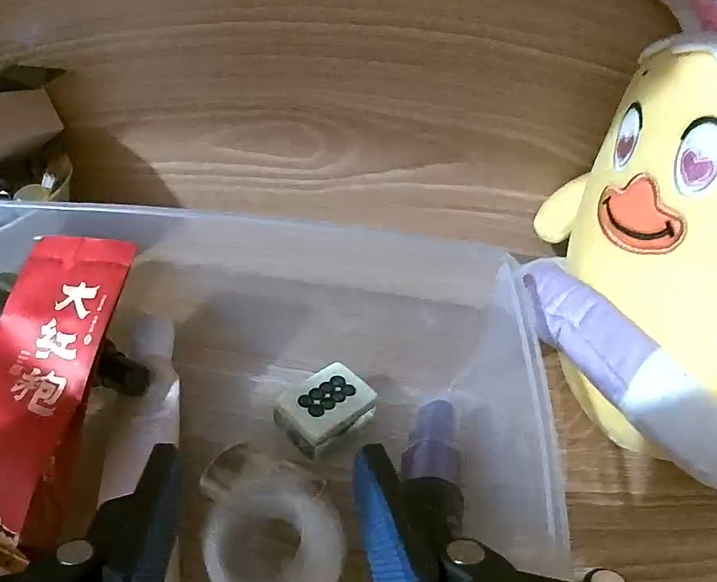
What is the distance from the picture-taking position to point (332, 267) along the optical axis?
0.192 meters

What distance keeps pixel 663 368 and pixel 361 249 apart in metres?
0.115

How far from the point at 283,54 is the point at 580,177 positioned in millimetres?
174

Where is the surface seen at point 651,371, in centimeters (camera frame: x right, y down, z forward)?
(9.3, 2.2, 13.2)

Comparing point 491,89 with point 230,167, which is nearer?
point 491,89

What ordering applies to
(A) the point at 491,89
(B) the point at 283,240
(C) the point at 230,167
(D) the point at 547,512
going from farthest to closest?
(C) the point at 230,167
(A) the point at 491,89
(B) the point at 283,240
(D) the point at 547,512

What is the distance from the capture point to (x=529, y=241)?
0.292 m

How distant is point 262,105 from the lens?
0.259 meters

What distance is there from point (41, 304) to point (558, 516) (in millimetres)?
194

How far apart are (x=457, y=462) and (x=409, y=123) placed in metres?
0.177

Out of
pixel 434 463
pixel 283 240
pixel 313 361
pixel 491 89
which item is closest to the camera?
pixel 434 463

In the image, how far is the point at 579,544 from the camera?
16.6cm

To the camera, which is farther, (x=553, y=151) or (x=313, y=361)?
(x=553, y=151)

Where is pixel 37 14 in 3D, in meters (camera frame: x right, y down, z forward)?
(-0.182, -0.177, 0.219)

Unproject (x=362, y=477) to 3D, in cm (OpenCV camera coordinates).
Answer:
(0.2, 4.2, 10.7)

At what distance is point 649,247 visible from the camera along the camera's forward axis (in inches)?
5.98

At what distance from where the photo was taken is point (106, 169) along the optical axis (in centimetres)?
28.8

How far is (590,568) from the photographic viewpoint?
0.158 m

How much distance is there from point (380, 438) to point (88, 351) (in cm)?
11.8

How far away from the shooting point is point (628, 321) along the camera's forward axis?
147mm

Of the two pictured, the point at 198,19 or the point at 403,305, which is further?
the point at 198,19

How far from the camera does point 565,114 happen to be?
9.50 inches

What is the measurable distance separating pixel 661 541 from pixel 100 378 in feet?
0.819
